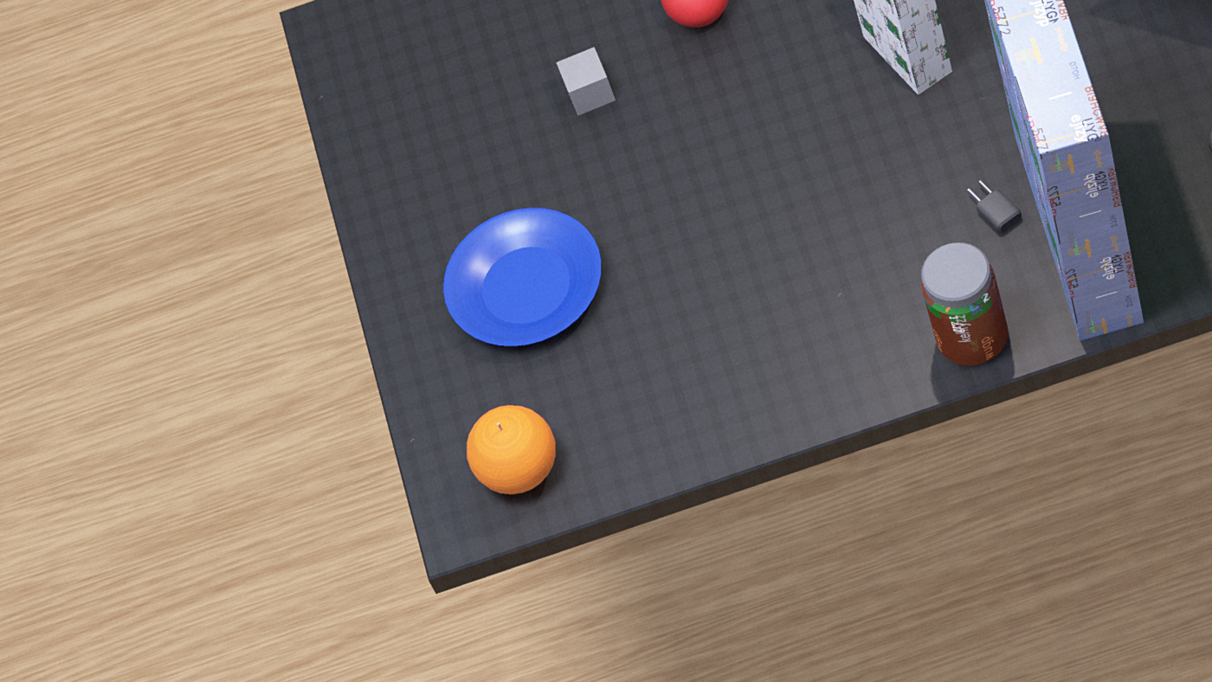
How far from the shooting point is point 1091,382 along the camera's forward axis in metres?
4.152

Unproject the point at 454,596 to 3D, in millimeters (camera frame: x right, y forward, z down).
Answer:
(-169, 4189, 286)

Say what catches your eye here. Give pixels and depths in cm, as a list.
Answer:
- cube (585, 81): 342.1 cm
- jar (963, 304): 313.5 cm

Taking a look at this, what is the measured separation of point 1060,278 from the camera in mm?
3228

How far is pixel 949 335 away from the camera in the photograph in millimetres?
3179

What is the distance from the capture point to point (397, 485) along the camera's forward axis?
4.280m

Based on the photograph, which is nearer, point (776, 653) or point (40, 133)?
point (776, 653)

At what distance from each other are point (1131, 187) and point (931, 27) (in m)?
0.228

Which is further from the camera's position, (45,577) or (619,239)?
(45,577)

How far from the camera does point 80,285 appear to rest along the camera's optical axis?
452.7 centimetres

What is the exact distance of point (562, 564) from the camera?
4180 millimetres

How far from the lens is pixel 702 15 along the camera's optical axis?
135.23 inches

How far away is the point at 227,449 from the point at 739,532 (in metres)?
0.630

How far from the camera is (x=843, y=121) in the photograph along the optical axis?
338.2 cm

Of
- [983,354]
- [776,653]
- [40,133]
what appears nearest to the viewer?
[983,354]

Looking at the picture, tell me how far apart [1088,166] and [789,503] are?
3.997 feet

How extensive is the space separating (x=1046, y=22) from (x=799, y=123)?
0.407 metres

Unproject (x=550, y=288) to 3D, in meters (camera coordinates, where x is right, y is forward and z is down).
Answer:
(-0.050, 3.352, -0.047)
